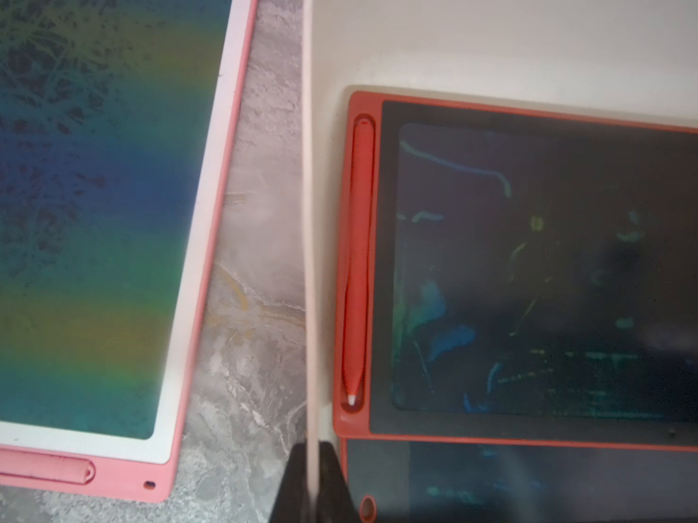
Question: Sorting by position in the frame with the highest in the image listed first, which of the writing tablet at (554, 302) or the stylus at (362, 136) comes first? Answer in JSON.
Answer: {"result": "the stylus"}

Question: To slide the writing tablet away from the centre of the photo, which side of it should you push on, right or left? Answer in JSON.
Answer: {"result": "left"}

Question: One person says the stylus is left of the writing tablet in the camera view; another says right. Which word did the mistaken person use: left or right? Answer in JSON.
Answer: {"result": "right"}

